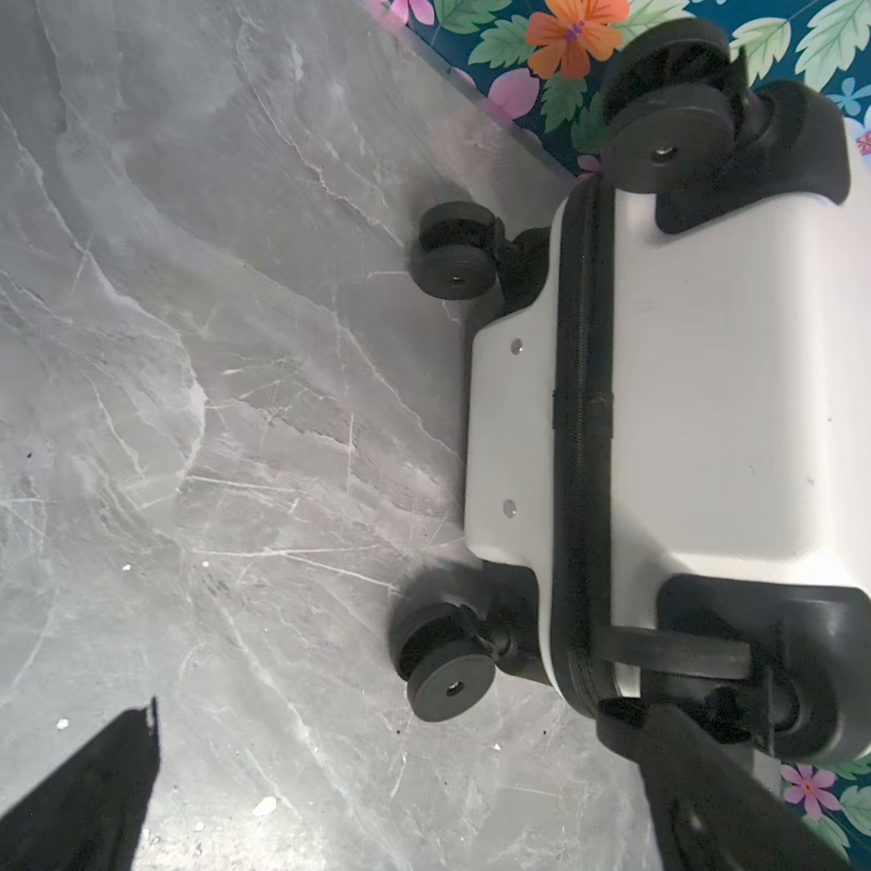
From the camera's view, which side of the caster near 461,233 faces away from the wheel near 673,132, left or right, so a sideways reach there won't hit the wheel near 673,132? left
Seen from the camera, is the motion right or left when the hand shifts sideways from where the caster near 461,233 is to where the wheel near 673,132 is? right
